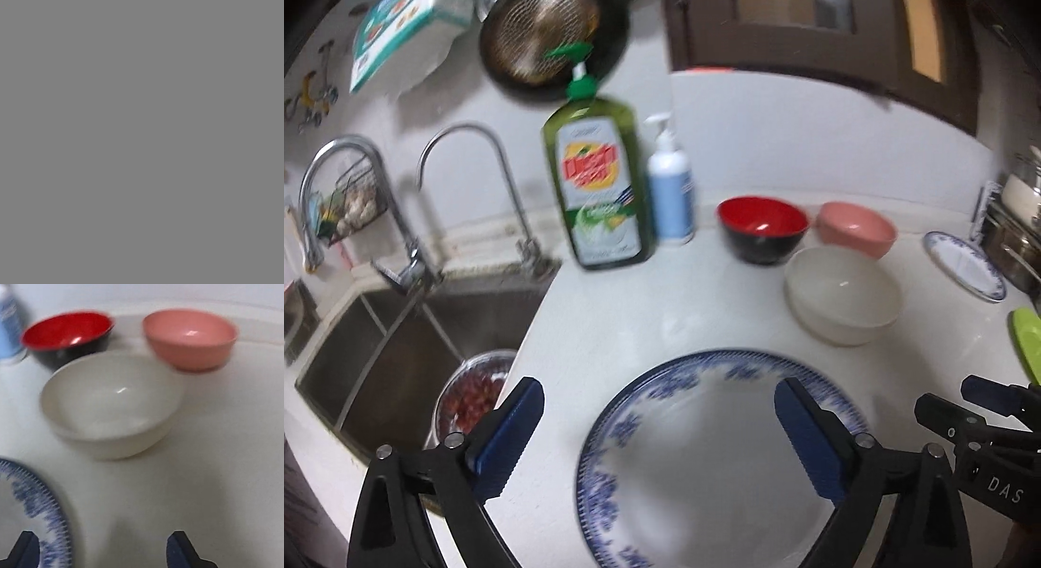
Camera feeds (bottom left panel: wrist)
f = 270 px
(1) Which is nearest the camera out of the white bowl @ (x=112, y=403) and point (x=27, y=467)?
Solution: Point (x=27, y=467), I think.
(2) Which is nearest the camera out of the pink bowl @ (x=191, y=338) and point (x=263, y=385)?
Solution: Point (x=263, y=385), I think.
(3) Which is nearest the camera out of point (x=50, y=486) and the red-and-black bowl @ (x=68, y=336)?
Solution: Point (x=50, y=486), I think.
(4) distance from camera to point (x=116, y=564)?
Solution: The camera is 6.8 inches from point (x=116, y=564).
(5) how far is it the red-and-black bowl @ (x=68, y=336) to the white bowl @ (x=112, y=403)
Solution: They're about 5.8 inches apart.
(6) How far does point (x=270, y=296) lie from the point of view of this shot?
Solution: Depth: 15.2 inches.
